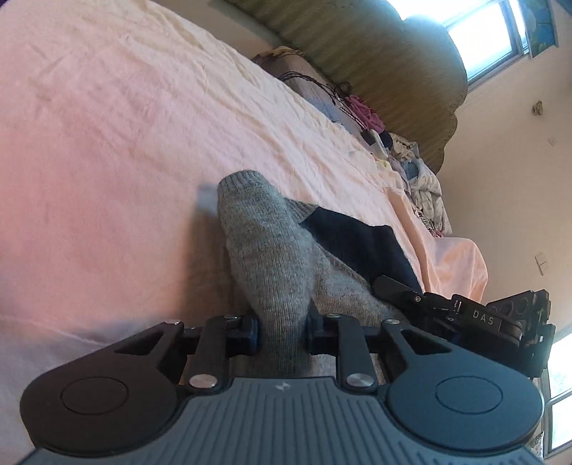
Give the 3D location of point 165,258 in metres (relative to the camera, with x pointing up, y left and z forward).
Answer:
(-0.013, 0.072, 0.156)

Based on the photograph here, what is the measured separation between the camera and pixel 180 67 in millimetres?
260

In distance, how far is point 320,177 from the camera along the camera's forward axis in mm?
373

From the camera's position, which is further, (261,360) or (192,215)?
(192,215)

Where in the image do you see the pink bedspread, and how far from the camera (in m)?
[107, 143], 0.152 m

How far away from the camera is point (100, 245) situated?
12.6 cm

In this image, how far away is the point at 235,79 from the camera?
0.34 metres

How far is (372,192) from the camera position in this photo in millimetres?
538

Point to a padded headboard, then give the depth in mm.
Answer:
[375, 61], 1141 mm

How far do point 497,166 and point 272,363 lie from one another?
7.923ft

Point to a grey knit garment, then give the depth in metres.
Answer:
[272, 258], 0.134 metres

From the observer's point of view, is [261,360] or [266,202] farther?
[266,202]

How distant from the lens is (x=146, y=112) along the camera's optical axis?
0.630 ft

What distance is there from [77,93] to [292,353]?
0.24 meters

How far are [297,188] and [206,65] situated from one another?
215 mm

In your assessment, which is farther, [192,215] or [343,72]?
[343,72]

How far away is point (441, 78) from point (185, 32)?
1592 millimetres

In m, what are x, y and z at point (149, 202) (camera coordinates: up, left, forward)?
(0.024, 0.089, 0.164)

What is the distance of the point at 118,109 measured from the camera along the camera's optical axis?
0.17 m

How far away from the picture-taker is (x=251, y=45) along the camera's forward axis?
3.379 ft
